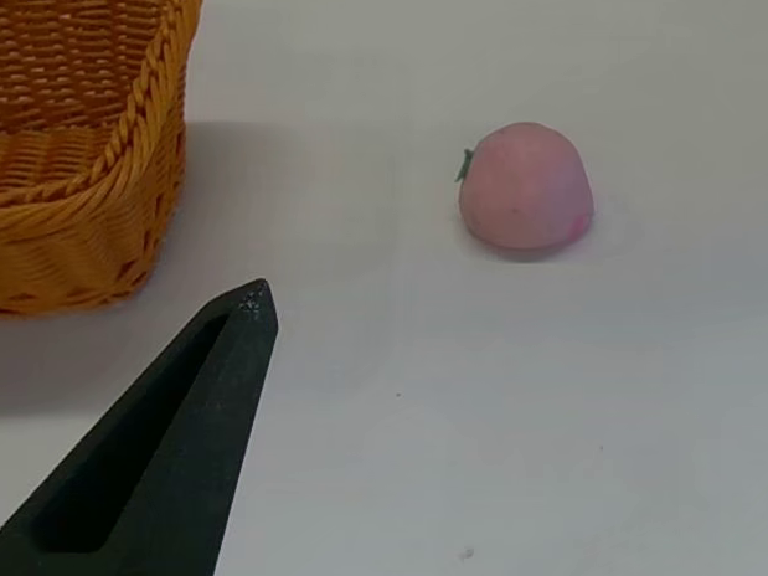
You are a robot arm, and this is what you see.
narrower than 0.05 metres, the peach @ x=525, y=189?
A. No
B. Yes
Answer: A.
